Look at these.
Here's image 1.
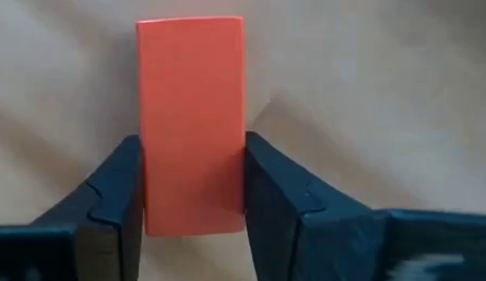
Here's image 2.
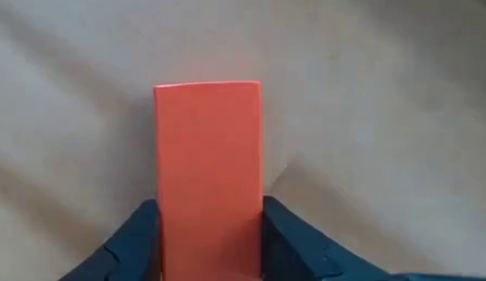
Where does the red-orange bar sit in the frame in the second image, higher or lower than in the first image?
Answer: lower
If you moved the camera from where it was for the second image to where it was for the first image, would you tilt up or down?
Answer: down
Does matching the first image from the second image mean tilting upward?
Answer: no
